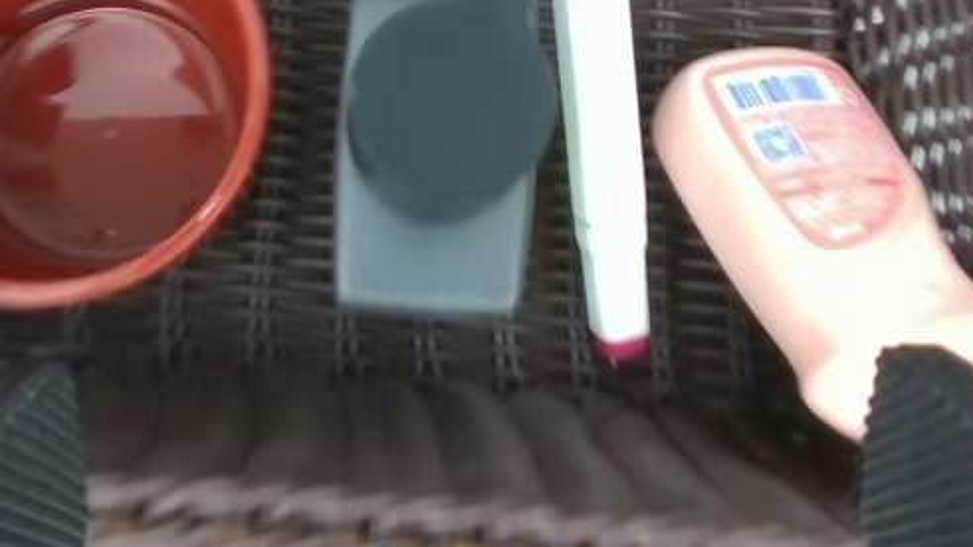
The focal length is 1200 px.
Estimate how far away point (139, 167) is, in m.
0.303
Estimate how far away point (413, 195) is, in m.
0.176
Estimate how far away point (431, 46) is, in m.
0.176
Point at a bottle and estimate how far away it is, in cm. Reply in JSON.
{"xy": [791, 175], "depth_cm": 25.2}
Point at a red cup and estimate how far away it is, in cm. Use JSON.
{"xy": [34, 80], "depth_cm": 30.1}
